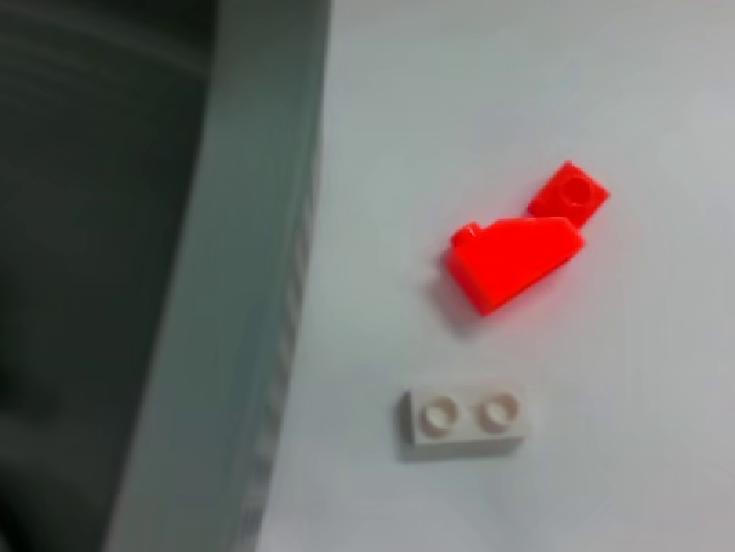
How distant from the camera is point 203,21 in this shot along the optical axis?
23.8 cm

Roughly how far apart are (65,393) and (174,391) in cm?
16.5

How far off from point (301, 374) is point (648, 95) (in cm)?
13.3

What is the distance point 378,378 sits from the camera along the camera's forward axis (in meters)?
0.23

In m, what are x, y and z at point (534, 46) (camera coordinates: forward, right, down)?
(0.260, 0.050, -0.070)

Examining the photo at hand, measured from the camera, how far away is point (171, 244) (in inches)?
9.36

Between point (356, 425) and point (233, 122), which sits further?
point (356, 425)

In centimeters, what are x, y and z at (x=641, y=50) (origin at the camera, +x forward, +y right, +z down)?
(26.1, 8.3, -6.8)

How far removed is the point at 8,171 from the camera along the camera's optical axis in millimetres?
242

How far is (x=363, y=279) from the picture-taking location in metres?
0.24

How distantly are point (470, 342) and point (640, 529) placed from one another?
6.6 cm

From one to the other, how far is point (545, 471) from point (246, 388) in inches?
6.71

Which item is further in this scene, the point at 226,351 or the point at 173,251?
the point at 173,251

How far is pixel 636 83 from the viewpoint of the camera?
0.847 ft

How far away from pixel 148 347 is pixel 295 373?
41 millimetres

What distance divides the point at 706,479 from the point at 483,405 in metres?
0.07

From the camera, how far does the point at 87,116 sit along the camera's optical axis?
0.809 ft

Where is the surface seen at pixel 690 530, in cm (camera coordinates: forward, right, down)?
(22.7, 8.6, 6.8)

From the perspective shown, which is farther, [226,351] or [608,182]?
[608,182]

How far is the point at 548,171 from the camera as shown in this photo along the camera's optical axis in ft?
0.82

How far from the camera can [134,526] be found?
73 mm
